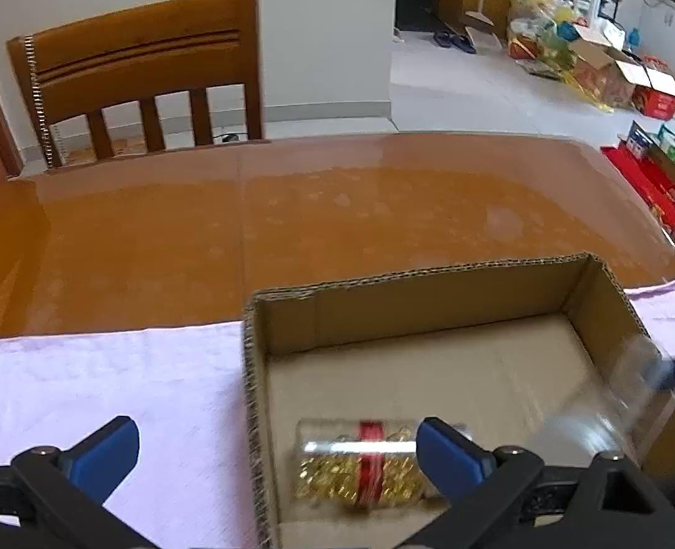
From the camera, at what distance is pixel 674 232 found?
1.24 metres

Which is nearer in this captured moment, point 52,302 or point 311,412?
point 311,412

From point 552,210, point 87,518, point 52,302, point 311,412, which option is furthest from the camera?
point 552,210

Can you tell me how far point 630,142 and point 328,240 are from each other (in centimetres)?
167.9

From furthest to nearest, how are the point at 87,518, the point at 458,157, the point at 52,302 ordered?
the point at 458,157
the point at 52,302
the point at 87,518

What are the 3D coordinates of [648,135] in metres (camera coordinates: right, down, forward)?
(1.226, -0.560, 1.462)

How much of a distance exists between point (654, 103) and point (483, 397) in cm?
334.6

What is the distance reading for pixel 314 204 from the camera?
0.43 m

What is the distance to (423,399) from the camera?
290 mm

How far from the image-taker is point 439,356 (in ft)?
1.03

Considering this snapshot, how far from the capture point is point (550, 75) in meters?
2.82

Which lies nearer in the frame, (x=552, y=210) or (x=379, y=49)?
(x=552, y=210)

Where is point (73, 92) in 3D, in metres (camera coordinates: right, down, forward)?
(-0.388, -0.288, 0.587)

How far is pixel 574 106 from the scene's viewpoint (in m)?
2.50

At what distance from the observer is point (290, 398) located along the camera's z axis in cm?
28.4

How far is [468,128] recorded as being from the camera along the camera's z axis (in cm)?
212.4

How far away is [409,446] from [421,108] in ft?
7.34

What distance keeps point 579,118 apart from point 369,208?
100.99 inches

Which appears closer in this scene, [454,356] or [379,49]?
[454,356]

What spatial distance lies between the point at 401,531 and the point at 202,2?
692 millimetres

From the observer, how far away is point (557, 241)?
1.391ft

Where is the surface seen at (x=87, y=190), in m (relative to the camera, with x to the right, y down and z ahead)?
(-0.266, -0.096, 0.446)

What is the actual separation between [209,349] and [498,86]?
274.7 cm
